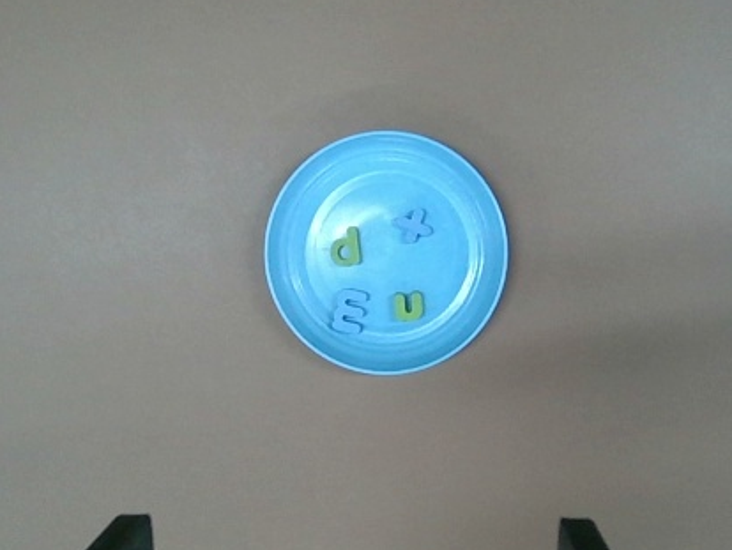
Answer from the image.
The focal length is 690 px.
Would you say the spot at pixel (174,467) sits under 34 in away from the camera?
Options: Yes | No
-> Yes
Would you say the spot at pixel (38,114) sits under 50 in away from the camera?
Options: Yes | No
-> Yes
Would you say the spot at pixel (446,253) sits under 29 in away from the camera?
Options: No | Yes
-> Yes
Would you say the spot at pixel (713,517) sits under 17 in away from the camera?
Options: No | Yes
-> No
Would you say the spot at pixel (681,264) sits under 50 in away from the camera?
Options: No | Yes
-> Yes
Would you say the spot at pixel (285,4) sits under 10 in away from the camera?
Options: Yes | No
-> No
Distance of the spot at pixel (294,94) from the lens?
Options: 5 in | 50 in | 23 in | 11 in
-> 23 in
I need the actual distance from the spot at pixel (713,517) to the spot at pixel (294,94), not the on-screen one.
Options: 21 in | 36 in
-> 21 in
